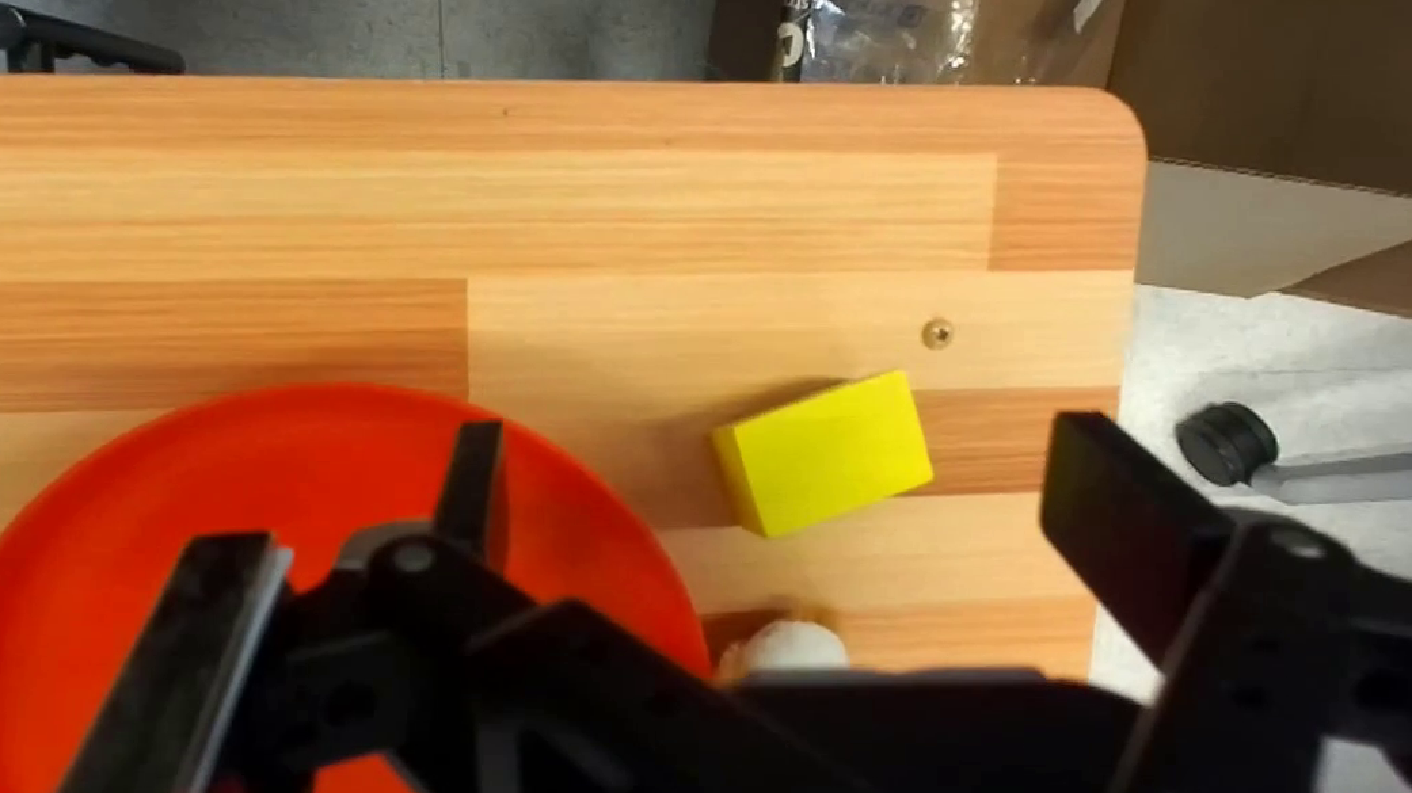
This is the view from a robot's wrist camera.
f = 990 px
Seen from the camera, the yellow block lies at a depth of 241mm.
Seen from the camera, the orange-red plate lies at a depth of 240mm.
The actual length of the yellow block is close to 50mm.
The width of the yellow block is 29mm.
